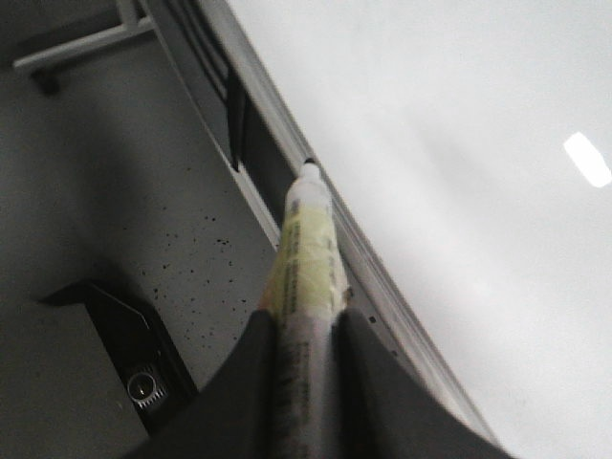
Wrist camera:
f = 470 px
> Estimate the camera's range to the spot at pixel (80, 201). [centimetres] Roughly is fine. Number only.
113
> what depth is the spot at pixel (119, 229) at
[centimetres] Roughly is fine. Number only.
112
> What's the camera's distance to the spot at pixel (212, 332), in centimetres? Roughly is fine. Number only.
107
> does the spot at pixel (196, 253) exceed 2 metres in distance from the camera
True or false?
False
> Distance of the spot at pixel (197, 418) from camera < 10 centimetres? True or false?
True
